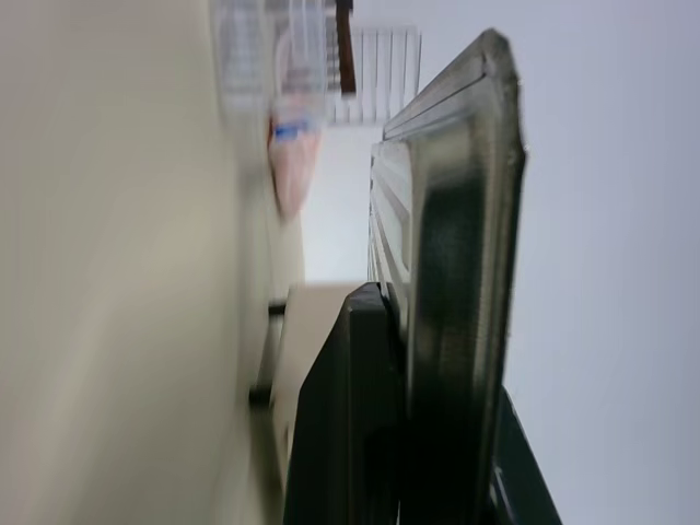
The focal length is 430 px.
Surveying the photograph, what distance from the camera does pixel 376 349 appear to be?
0.067 metres

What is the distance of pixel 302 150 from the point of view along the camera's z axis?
1.635ft

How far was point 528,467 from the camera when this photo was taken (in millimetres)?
63

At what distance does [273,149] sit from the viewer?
17.36 inches

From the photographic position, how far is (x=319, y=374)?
6.7cm

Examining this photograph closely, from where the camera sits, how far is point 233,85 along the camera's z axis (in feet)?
0.970
